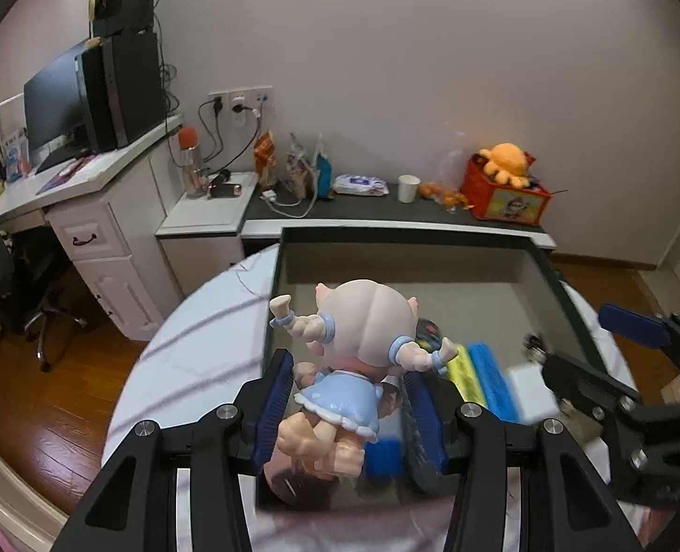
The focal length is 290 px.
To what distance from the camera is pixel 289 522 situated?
14.0 cm

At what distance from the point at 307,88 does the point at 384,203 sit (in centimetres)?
50.8

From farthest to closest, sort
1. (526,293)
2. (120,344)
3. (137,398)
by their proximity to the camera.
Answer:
(120,344) → (526,293) → (137,398)

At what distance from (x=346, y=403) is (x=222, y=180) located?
1.06 m

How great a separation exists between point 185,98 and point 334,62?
1.890ft

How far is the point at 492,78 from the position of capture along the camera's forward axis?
2.619 ft

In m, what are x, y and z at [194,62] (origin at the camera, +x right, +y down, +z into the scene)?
(-0.534, -0.782, 0.741)

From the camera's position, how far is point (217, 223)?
0.84m

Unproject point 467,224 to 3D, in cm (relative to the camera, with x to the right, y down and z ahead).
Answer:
(45.8, -18.6, 96.3)

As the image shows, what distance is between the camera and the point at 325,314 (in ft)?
0.34

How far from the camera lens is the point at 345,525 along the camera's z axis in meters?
0.14

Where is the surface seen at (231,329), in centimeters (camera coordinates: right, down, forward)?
(-10.0, 4.9, 25.1)

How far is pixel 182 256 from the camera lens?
880mm

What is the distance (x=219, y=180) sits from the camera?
0.96 meters

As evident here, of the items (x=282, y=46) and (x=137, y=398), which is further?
(x=282, y=46)

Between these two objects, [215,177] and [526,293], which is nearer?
[526,293]

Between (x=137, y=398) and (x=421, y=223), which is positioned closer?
(x=137, y=398)

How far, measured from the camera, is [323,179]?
0.95 m

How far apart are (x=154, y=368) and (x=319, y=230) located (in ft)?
0.67

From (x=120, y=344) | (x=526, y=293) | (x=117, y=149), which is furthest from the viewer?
(x=120, y=344)

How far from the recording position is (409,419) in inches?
7.28

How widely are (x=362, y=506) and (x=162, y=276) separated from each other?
3.175 ft

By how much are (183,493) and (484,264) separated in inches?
14.34
